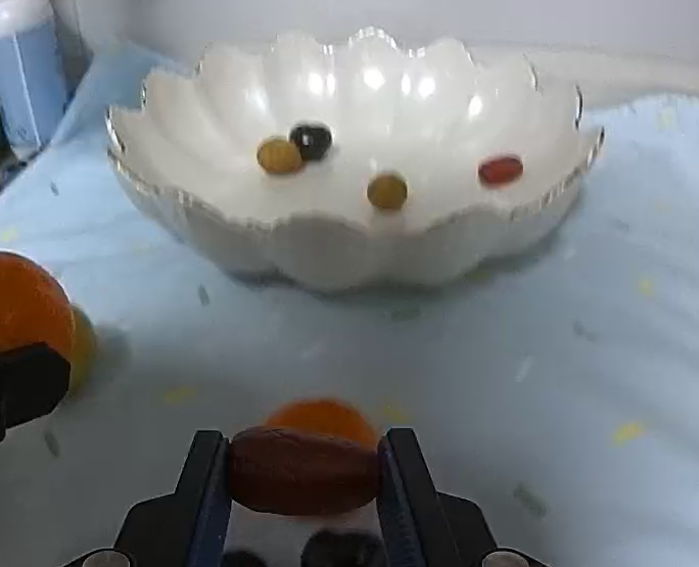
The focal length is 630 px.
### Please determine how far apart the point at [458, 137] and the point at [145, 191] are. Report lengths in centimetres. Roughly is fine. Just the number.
23

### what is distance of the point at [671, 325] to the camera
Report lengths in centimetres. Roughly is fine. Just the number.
30

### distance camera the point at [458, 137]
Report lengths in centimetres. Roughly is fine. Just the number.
43

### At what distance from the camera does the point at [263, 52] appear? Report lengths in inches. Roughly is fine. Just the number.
19

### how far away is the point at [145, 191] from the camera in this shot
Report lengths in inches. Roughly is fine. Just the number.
11

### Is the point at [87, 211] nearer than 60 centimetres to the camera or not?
yes

